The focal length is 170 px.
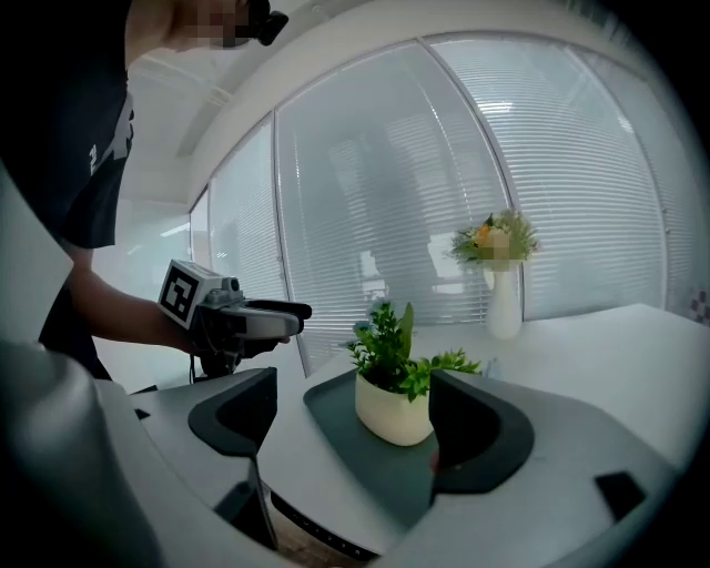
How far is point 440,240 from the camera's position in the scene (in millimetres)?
577

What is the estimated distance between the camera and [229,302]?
0.629 feet

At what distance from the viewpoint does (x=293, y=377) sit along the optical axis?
97.6 centimetres

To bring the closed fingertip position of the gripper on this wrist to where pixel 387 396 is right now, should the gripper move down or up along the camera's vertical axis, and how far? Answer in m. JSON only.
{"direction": "down", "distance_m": 0.076}

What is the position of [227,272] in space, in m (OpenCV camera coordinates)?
(-1.069, -0.112, 1.204)

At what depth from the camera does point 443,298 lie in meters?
0.61

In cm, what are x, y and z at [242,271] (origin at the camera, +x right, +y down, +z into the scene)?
(-83.5, -10.7, 109.9)

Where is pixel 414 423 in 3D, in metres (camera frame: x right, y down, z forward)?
(0.068, 0.158, 0.153)

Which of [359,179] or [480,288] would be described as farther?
[359,179]

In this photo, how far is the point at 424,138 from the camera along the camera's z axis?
0.52m

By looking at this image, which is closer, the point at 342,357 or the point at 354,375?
the point at 354,375

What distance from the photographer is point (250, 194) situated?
38.56 inches

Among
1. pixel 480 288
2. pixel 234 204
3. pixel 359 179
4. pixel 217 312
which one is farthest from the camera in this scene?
pixel 234 204

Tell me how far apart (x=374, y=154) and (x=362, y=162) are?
0.06 metres

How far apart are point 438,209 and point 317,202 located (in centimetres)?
55.5

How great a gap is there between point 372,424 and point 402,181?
0.75 meters

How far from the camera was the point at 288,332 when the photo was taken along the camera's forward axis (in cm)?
17.3

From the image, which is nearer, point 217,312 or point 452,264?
point 217,312

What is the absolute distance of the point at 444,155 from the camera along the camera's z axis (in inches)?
20.01

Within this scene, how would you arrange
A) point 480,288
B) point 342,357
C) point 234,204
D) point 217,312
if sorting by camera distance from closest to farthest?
point 217,312, point 342,357, point 480,288, point 234,204

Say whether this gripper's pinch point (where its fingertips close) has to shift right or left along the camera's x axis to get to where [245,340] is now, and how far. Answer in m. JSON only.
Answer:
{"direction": "left", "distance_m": 0.120}

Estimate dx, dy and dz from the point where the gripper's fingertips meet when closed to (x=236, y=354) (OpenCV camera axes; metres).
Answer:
(-0.135, 0.030, 0.061)

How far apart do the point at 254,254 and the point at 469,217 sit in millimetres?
1201

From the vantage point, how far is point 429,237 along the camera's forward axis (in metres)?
0.59

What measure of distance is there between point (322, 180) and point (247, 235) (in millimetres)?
675

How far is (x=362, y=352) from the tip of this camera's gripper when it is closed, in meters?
0.14

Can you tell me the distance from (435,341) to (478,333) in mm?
160
